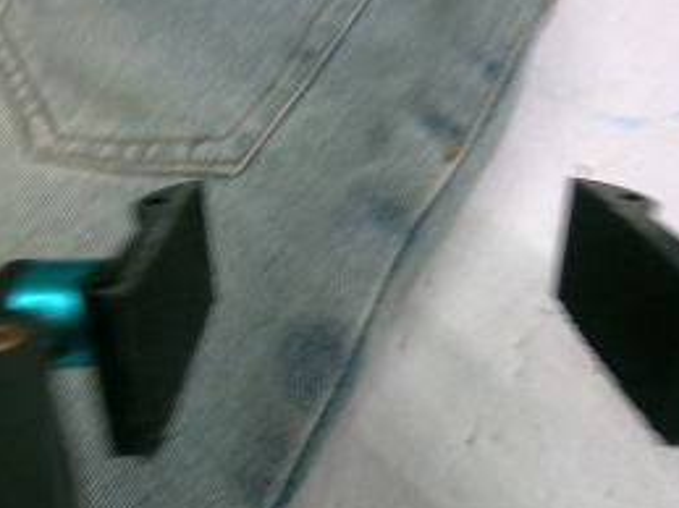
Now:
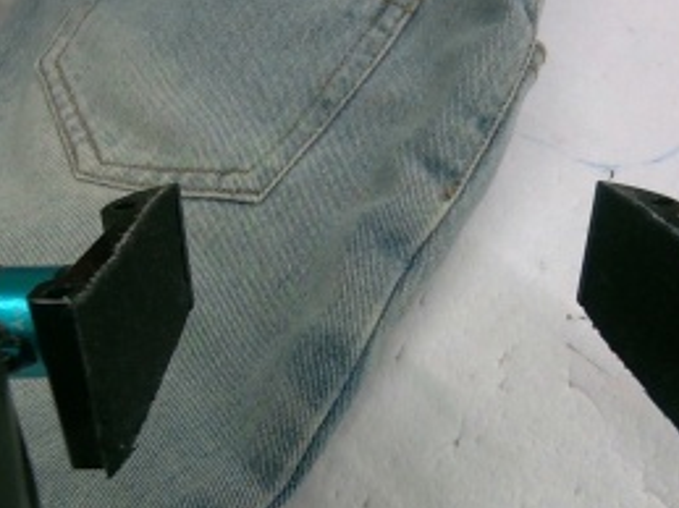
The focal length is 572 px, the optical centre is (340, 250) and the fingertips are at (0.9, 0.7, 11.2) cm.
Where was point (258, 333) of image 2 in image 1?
[243, 324]
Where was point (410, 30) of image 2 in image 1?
out of view
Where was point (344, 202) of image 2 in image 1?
[334, 169]
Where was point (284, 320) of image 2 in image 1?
[271, 308]
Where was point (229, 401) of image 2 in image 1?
[211, 404]
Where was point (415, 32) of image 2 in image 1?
out of view
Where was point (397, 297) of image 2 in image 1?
[395, 277]
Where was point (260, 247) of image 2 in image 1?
[242, 225]
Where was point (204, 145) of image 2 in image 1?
[172, 110]
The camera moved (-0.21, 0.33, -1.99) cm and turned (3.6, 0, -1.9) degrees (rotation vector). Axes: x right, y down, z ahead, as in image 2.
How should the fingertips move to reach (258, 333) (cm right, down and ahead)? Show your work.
Match in image 1: (243, 324)
Lens distortion: small
With the camera's turn undone = (243, 324) rotated by (-3.6, 0, 1.9) degrees = (239, 358)
Disparity in y = 358 − 333 = 25 px
Pixels from centre = 358 − 250 = 108 px
Depth = (focal length × move down − pixels from centre × move ahead) / disparity = (572 × 0.33 − 108 × (-1.99)) / 25 = (188.76 − (-214.92)) / 25 = 403.68 / 25 = 16.1 cm
Right of the camera = (x − centre x) × depth / focal length = (258 − 340) × 16.1 / 572 = -2.3 cm
Down from the camera = (y − centre y) × depth / focal length = (333 − 250) × 16.1 / 572 = 2.3 cm
Offset = (right, down, depth) − fingertips = (-2.3, 2.3, 16.1) − (0.9, 0.7, 11.2) = (-3.2, 1.6, 4.9) cm
Between the fingers? no
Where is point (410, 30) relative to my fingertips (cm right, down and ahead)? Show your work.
Match in image 1: out of view, so can't triangulate
Depth ≈ 18.2 cm
Right of the camera = (x − centre x) × depth / focal length = (410 − 340) × 18.2 / 572 = 2.2 cm
Down from the camera = (y − centre y) × depth / focal length = (30 − 250) × 18.2 / 572 = -7.0 cm
Offset = (right, down, depth) − fingertips = (2.2, -7.0, 18.2) − (0.9, 0.7, 11.2) = (1.3, -7.7, 7.0) cm
Between the fingers? no
